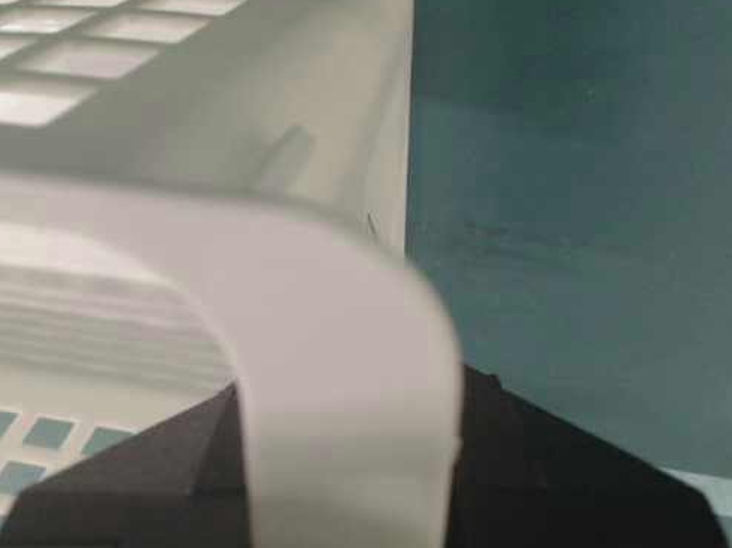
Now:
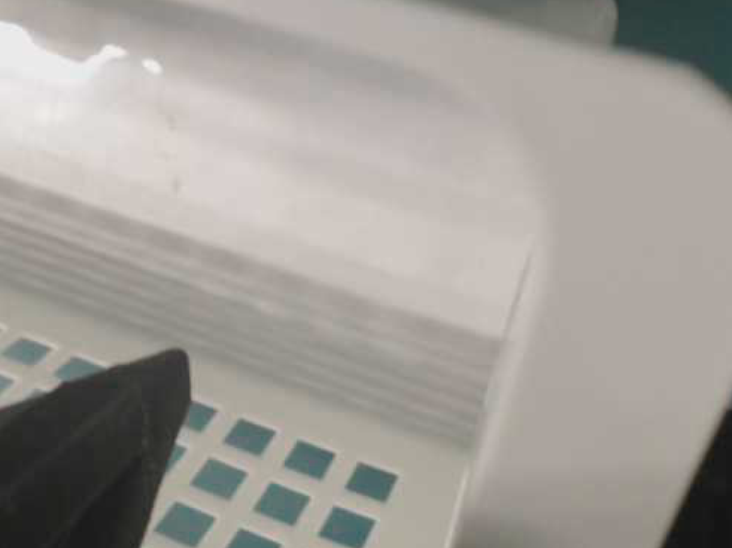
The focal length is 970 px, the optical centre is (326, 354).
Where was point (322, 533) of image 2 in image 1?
hidden
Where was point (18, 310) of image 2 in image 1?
out of view
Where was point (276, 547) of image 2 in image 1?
out of view
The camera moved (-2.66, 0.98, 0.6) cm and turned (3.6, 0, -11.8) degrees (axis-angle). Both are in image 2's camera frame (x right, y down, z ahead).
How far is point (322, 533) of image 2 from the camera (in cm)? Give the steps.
Same point in image 1: hidden, so can't triangulate
Depth by eye ≈ 20.8 cm
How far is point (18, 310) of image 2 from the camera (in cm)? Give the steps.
Same point in image 1: out of view, so can't triangulate
Depth by eye ≈ 24.8 cm
